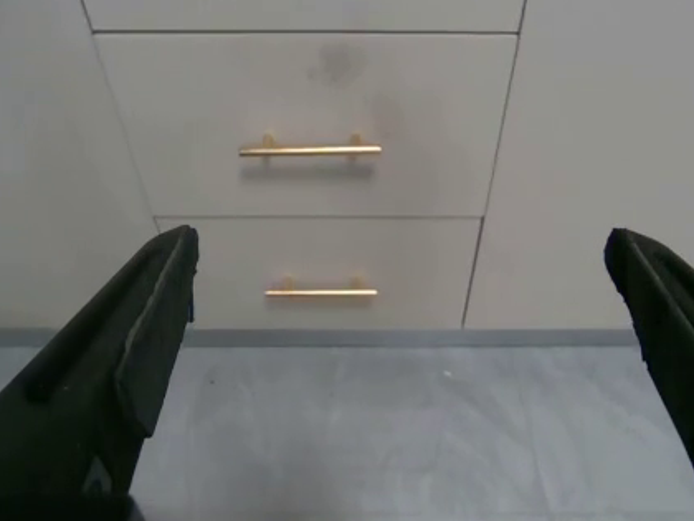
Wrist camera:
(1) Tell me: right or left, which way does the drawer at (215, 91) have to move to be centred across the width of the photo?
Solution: Right.
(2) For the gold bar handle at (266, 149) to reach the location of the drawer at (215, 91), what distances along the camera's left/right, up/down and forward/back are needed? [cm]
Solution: 4.6 cm left, 5.2 cm up, 4.2 cm back.
